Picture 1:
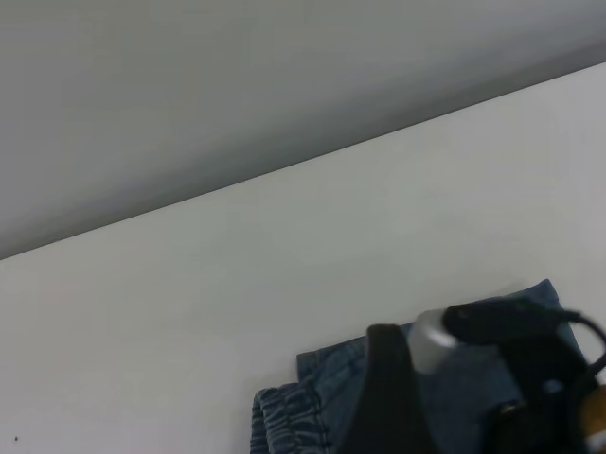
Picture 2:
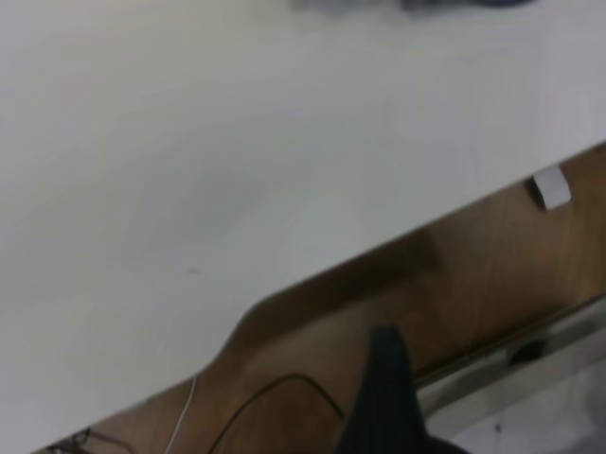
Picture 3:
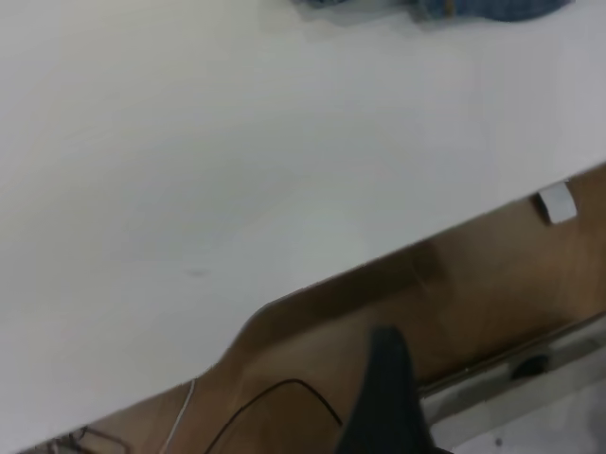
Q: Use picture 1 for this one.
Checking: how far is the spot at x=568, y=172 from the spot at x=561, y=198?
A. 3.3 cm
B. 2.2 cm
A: A
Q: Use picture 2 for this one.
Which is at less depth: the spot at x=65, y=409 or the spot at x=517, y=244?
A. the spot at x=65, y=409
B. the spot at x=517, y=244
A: A
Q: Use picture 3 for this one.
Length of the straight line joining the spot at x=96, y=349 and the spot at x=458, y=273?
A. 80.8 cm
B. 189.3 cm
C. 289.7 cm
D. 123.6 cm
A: A
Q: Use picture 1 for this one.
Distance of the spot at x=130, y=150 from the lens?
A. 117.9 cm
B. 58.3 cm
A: B
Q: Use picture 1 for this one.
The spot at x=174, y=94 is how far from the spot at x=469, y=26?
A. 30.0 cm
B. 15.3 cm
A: A
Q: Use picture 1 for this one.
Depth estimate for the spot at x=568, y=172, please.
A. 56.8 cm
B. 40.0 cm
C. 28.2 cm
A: A
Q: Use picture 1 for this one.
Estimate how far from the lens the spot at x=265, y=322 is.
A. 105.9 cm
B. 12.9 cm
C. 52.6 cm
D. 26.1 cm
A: C
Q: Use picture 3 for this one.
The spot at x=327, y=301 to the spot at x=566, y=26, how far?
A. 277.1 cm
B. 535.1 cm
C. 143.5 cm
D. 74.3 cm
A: D
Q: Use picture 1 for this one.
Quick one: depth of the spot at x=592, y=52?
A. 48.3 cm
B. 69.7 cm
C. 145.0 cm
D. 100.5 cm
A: B
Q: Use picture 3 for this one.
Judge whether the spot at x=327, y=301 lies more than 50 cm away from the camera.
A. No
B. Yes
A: B
